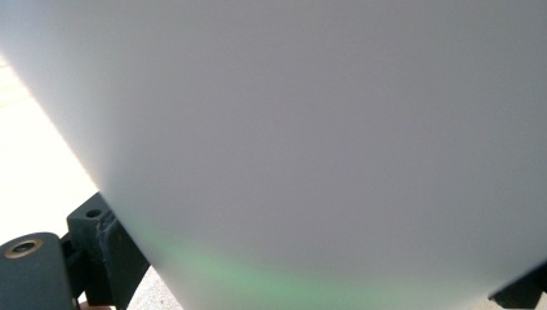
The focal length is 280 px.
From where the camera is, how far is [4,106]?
203mm

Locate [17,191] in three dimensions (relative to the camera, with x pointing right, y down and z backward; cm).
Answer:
(-13.9, 2.0, -15.0)

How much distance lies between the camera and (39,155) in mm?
169

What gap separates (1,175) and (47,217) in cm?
5.0

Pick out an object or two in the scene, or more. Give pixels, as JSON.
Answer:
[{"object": "cup", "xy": [310, 129]}]

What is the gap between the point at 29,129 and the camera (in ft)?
0.608

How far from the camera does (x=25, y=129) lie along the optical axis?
0.185 m

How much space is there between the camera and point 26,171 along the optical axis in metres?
0.160

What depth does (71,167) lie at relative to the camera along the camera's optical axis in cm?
16.2

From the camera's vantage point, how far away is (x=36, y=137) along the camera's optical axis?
18.0 cm

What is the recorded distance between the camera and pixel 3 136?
181 mm

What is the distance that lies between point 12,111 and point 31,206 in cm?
10.0

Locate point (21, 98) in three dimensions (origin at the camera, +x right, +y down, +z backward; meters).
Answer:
(-0.190, -0.042, -0.209)
